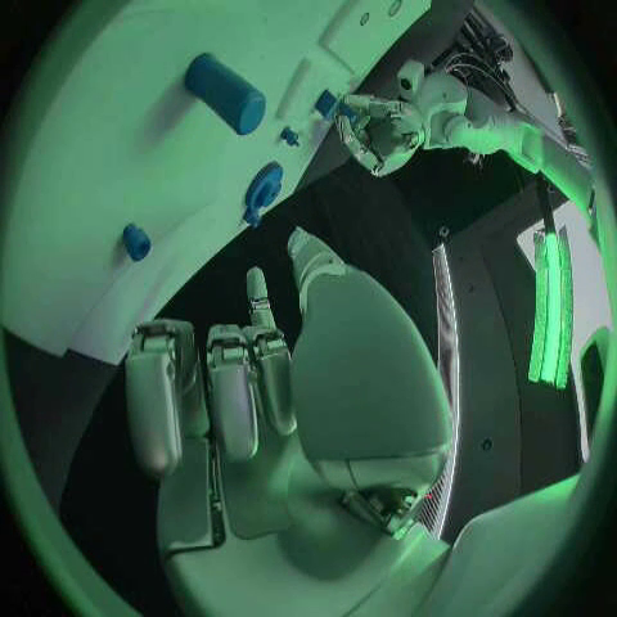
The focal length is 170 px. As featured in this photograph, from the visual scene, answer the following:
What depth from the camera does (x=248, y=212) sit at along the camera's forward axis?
216 millimetres

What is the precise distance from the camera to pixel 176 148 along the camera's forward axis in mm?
65

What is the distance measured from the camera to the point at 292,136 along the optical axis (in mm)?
152

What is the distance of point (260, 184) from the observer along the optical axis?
17.5 centimetres

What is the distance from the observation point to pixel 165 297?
164 mm

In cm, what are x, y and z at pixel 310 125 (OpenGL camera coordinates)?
(0.8, 18.8, -17.7)

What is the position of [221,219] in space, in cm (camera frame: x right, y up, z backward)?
(-9.5, 8.1, -17.6)

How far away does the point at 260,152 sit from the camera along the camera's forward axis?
0.475 ft

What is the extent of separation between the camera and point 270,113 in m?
0.111

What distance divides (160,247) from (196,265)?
3.36 inches

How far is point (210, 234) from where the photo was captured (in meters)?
0.176

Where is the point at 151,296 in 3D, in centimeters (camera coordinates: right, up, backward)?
(-15.2, 0.9, -13.3)

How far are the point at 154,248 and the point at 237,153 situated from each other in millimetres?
91

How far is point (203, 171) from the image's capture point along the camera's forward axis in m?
0.099
